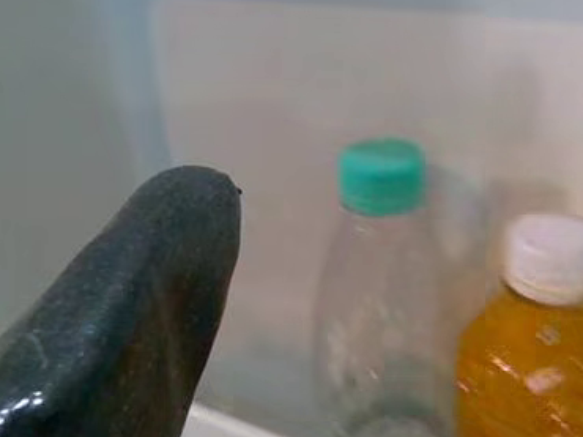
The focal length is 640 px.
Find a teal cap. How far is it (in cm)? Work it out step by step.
Location: (382, 171)
Opposite edges: (339, 177), (424, 177)
Span in the image = 424 − 339 = 85 px
Actual span ≈ 2.9 cm
Depth = focal length × actual span ÷ span in the image = 640 × 2.9 ÷ 85 = 21.8 cm
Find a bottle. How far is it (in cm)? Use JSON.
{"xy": [539, 358], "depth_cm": 19.8}
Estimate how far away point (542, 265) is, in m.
0.194
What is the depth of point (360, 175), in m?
0.214
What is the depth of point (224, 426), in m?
0.239
